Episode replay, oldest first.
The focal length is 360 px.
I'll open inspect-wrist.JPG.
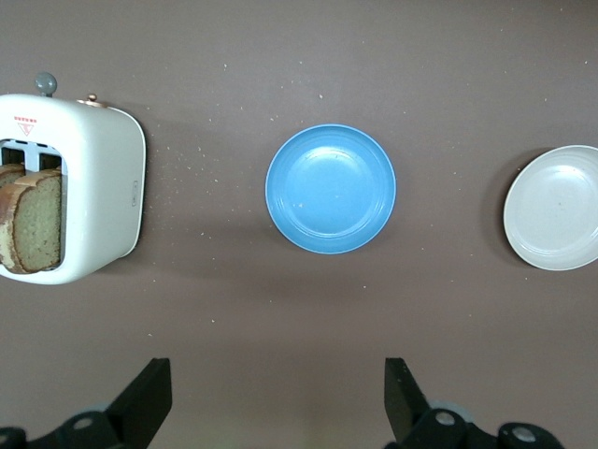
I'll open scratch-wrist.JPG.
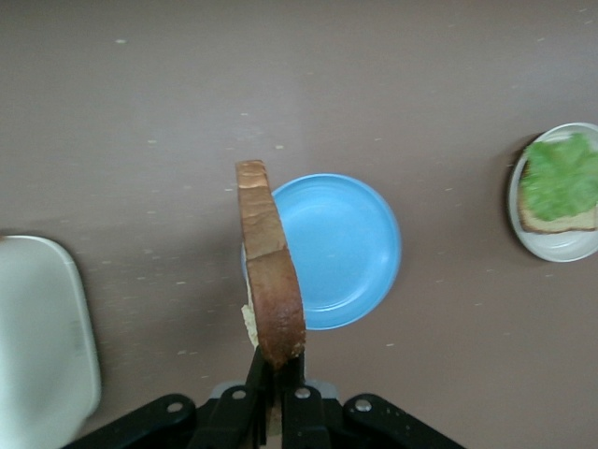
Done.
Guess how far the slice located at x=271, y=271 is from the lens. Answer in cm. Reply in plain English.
The estimated depth of the slice located at x=271, y=271 from the camera is 13.5 cm.

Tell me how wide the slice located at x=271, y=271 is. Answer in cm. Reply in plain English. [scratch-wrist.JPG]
The slice located at x=271, y=271 has a width of 1.8 cm.

